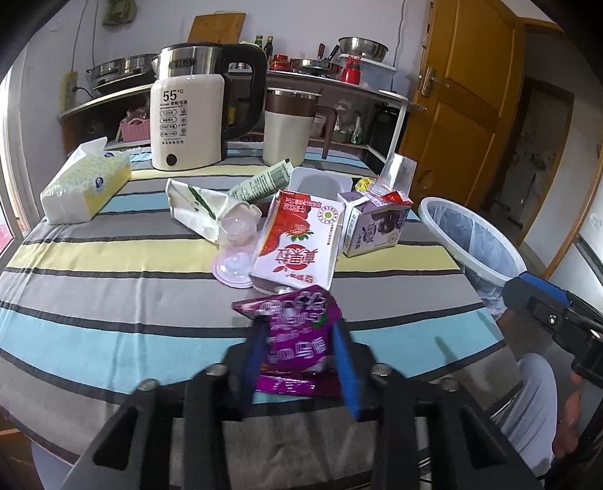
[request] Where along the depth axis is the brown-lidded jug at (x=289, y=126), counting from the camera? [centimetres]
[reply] 33.7 centimetres
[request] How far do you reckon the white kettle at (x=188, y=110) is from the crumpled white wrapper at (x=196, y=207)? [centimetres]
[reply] 20.8 centimetres
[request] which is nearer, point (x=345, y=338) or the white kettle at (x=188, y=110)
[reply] point (x=345, y=338)
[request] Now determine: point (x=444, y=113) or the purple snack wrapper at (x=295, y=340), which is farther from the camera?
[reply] point (x=444, y=113)
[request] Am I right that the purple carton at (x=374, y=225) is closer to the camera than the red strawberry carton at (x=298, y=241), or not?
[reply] no
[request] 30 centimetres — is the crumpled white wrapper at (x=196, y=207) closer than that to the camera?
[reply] yes
